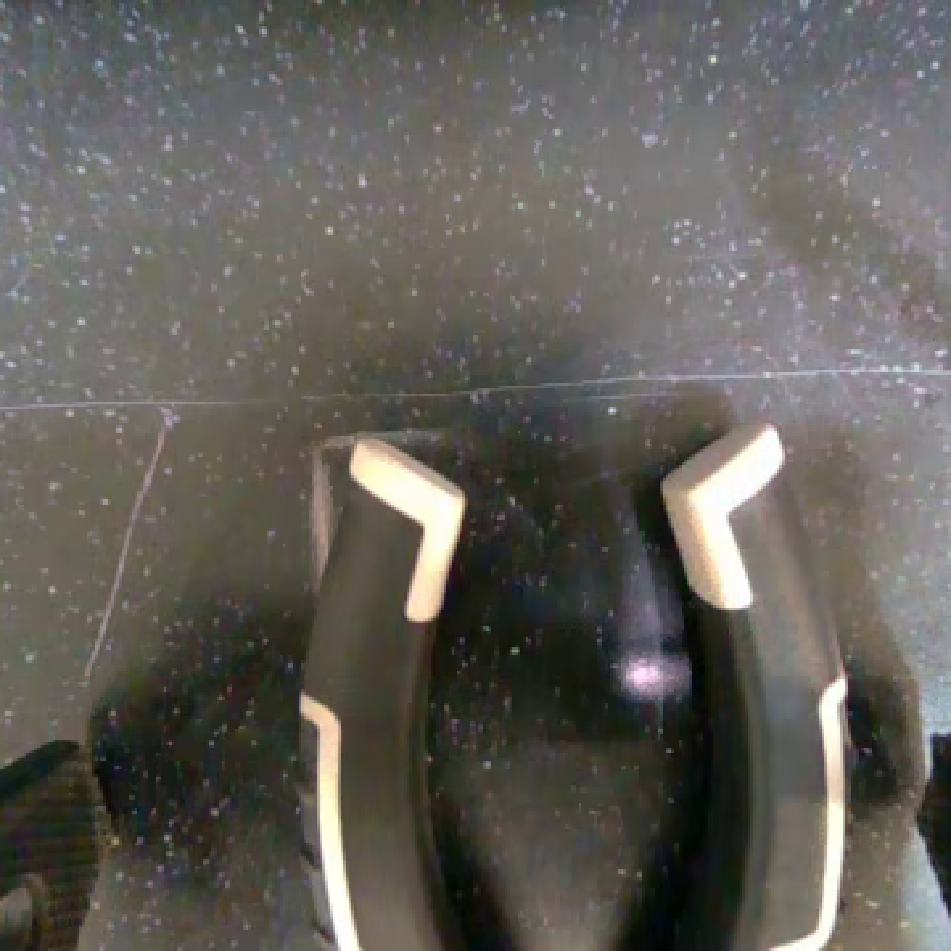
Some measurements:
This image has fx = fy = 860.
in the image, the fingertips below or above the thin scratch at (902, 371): Below.
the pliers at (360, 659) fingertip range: 2.7 cm.
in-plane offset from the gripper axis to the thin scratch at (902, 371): Right by 4.5 cm, then up by 4.2 cm.
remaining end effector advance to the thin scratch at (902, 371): 2.5 cm.
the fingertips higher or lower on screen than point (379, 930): Higher.
